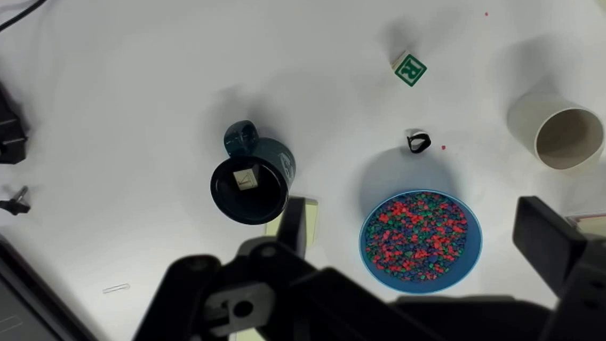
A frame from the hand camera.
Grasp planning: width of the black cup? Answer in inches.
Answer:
About 3.8 inches
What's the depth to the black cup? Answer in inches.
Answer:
About 22.7 inches
